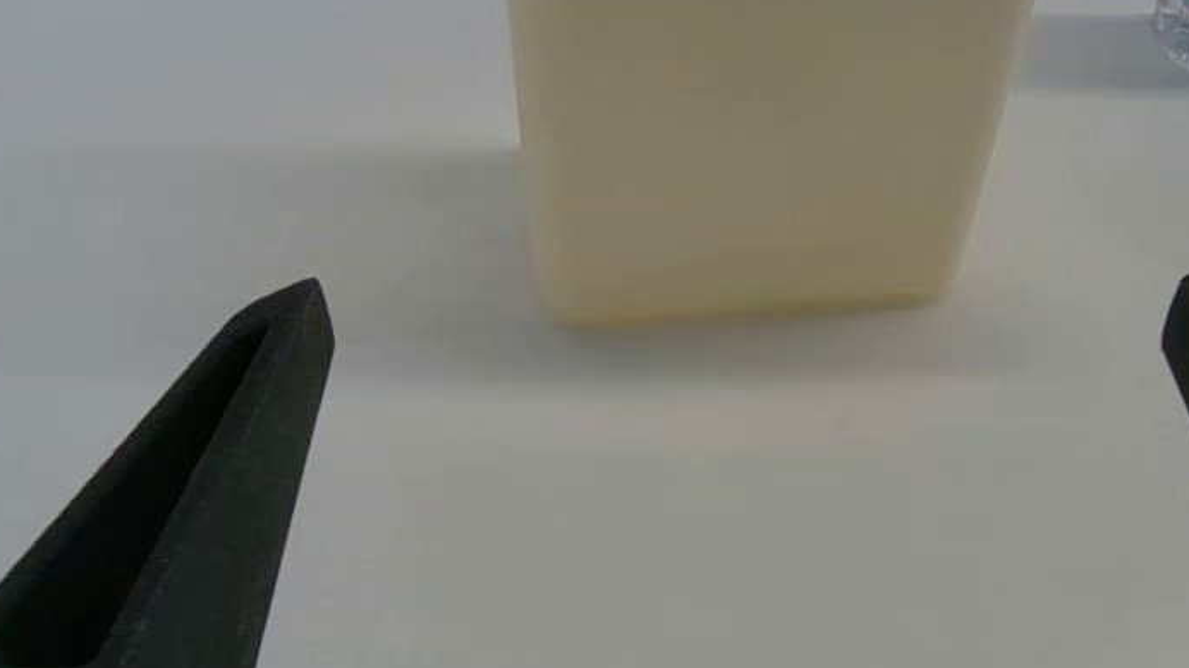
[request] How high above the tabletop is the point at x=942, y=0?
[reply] 3.3 in
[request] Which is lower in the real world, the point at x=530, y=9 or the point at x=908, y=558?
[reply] the point at x=908, y=558
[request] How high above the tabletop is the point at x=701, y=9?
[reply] 3.3 in
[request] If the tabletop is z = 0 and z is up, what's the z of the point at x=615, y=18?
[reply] 3.3 in
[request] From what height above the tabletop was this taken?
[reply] 7.0 in
